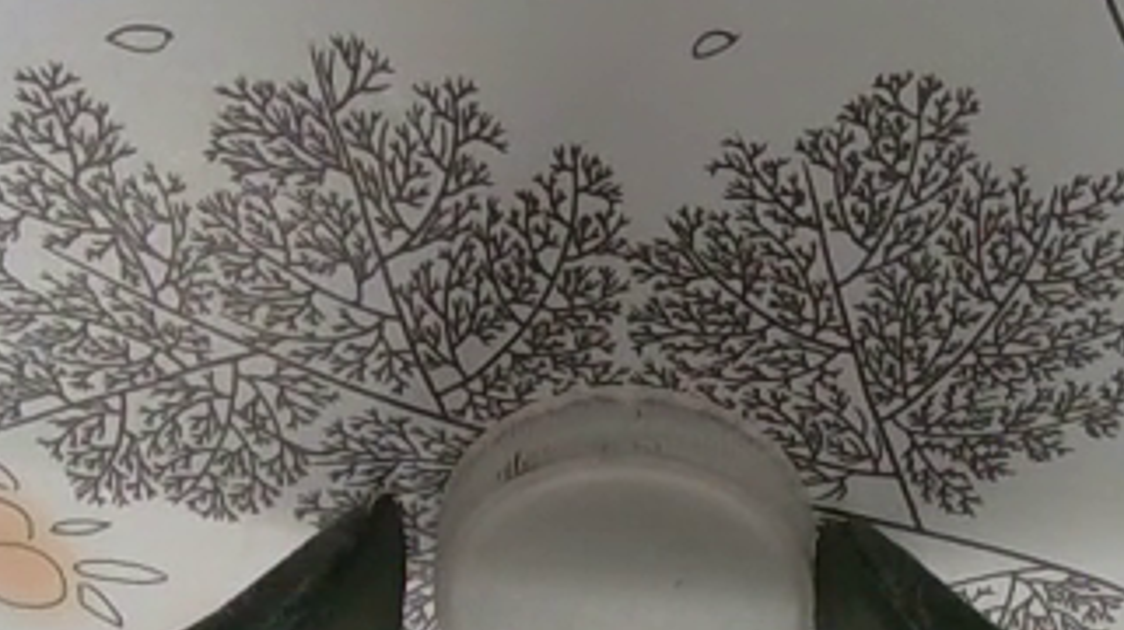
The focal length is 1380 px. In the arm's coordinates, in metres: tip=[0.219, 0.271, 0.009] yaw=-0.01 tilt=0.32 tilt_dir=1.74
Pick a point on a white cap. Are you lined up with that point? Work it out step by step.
White cap: at (621, 565)
Where the gripper would land: (603, 538)
Error right in the picture ≈ 0.003 m
Error up in the picture ≈ 0.006 m
Picture right, in the arm's axes = (cos(yaw), sin(yaw)) = (cos(-0.01), sin(-0.01)) = (1.000, -0.010)
Picture up, in the arm's axes = (-sin(yaw), cos(yaw)) = (0.010, 1.000)
Move = error right · picture right + error up · picture up = 0.003 · (1.000, -0.010) + 0.006 · (0.010, 1.000) = (0.003, 0.006) m
Target = tip + move = (0.219, 0.271) + (0.003, 0.006) = (0.222, 0.277) m
Length of the move = √(0.003² + 0.006²) = 0.007 m
Lined up (within 0.02 m)? 0.007 < 0.02, so yes
